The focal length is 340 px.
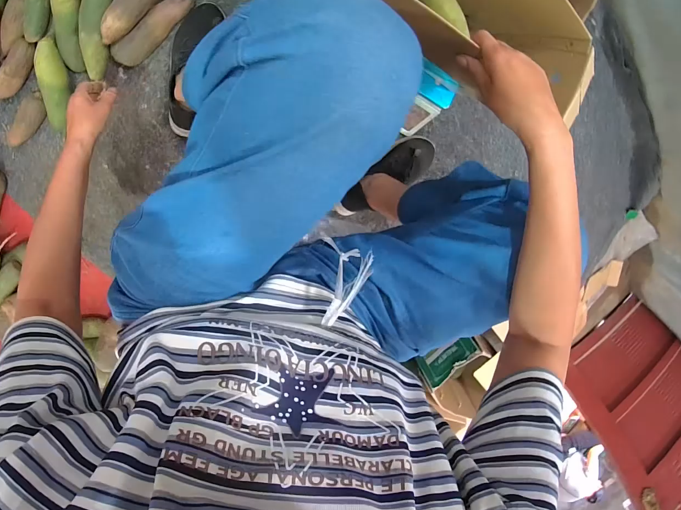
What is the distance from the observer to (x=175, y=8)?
39.2 centimetres

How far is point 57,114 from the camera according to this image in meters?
0.401

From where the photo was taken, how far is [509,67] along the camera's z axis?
0.240 m

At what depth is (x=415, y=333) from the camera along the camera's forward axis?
41.2cm

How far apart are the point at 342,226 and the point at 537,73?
36.9 cm

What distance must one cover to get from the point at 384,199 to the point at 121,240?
16.27 inches

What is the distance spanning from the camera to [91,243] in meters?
0.597

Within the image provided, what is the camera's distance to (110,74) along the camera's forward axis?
17.28 inches

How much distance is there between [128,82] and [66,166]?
0.292 metres

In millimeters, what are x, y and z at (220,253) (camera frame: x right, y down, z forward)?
(-88, -1, 239)

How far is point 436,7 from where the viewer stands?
0.345 metres

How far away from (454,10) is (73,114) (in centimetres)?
52.4

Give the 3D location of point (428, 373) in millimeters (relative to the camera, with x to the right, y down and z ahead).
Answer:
(208, 266, 724)

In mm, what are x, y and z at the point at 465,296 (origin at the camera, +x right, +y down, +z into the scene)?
(141, 46, 358)

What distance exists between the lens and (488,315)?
1.178 ft

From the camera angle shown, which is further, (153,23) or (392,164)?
(392,164)

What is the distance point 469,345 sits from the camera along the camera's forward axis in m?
0.697

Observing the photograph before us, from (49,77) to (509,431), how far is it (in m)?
0.783

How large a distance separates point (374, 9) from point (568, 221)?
0.238m
